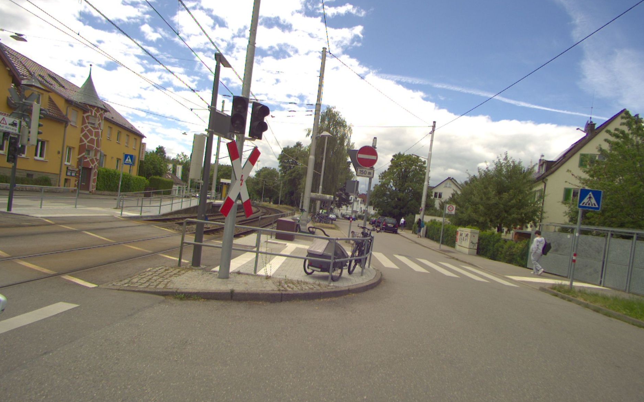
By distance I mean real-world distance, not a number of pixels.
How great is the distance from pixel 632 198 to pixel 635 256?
4830 mm

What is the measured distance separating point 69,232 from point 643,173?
22648mm

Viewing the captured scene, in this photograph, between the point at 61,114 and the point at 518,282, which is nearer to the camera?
the point at 518,282

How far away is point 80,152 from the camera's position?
106 ft

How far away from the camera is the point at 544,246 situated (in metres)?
14.2

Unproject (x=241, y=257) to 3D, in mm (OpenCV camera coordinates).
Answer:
(-2022, 1367, 8534)

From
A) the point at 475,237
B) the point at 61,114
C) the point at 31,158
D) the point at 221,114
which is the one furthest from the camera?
the point at 61,114

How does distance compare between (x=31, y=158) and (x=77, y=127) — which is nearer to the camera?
(x=31, y=158)

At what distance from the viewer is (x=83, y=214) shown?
14591 millimetres

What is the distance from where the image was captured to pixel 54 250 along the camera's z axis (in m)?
7.07

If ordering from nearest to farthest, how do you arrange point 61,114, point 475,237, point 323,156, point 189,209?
point 475,237, point 189,209, point 61,114, point 323,156

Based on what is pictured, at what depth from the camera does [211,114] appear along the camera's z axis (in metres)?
6.87

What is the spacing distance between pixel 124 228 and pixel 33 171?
2279cm

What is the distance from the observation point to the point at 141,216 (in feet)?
58.2

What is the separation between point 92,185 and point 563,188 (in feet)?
140

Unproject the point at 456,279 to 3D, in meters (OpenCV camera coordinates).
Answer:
(4.19, 2.36, 10.42)

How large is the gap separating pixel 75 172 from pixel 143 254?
31.0m

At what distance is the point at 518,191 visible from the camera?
88.0ft

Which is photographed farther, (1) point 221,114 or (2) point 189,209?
(2) point 189,209

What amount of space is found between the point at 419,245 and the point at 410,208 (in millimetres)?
32095

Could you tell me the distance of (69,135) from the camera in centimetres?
3077

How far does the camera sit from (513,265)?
669 inches

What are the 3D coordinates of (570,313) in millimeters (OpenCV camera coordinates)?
(5821, 2536, 7814)
